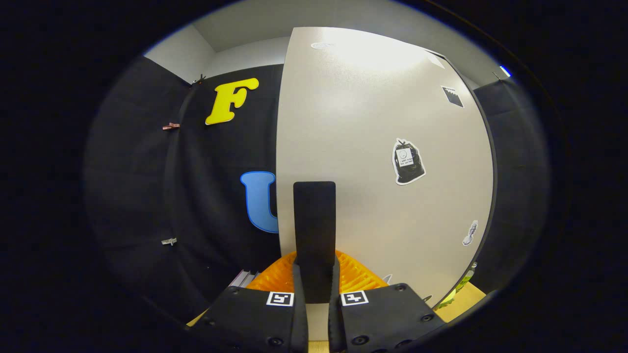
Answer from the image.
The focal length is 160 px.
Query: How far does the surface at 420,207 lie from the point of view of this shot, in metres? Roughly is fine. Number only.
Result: 0.16
